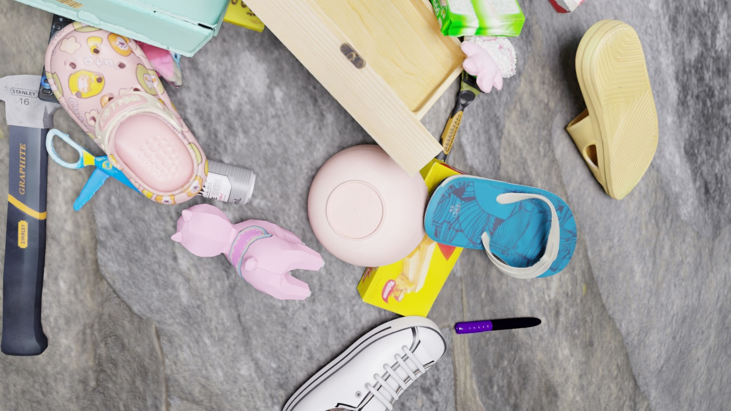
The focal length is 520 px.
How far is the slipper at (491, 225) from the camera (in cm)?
65.6
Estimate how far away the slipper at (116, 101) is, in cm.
50.5
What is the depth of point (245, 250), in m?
0.56
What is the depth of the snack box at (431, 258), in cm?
67.1
